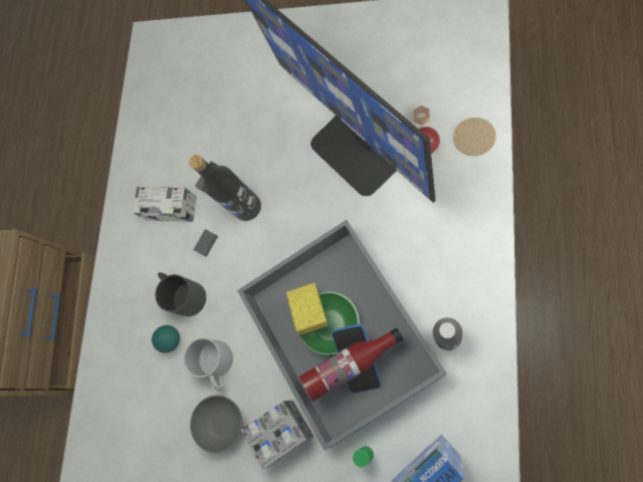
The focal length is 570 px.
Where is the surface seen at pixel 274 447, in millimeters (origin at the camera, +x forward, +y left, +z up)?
(1192, 98, -435)

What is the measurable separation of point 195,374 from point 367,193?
1.897 ft

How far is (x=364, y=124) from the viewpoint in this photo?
1.153 m

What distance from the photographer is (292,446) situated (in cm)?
118.4

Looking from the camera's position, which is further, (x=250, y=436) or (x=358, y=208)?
(x=358, y=208)

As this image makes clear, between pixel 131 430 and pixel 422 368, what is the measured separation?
70.7 cm

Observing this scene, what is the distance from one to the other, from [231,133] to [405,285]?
0.614m

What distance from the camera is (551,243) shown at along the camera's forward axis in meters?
2.107

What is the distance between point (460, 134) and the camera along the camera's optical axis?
4.429 ft

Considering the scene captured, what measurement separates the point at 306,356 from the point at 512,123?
1451 millimetres

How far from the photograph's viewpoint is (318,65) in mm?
1081

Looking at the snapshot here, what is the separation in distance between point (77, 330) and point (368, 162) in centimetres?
132.0

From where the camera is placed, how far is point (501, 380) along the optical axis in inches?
47.13

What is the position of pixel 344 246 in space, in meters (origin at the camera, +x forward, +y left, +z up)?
(1.346, -0.054, -0.013)

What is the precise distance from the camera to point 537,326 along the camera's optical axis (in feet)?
6.711

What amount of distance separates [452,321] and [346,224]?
323 mm

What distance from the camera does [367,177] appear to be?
53.92 inches

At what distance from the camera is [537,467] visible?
6.342ft

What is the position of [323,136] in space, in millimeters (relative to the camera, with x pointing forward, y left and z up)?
(1424, -4, 265)

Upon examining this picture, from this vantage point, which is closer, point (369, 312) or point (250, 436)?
point (250, 436)
